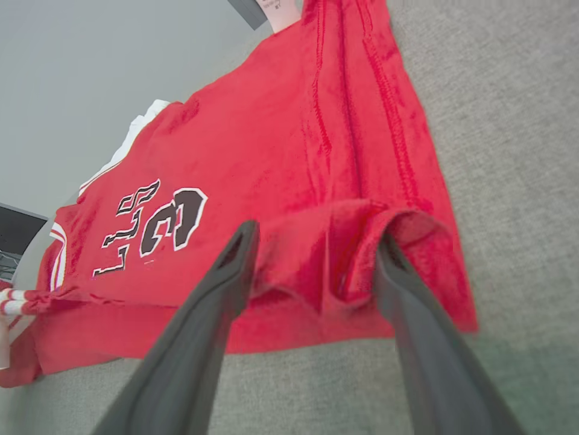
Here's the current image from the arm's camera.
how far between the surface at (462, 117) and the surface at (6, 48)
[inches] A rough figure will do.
They're about 32 inches apart.
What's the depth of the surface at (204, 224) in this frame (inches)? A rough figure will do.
The camera is 8 inches from the surface at (204, 224).
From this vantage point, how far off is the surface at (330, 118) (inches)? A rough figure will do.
Depth: 6 inches.
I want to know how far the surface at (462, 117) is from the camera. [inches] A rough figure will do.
It's about 5 inches away.
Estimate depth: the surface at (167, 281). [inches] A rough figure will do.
Somewhere near 7 inches.
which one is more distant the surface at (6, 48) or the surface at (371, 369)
I'd go with the surface at (6, 48).
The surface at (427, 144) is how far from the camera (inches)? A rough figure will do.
5 inches, roughly.
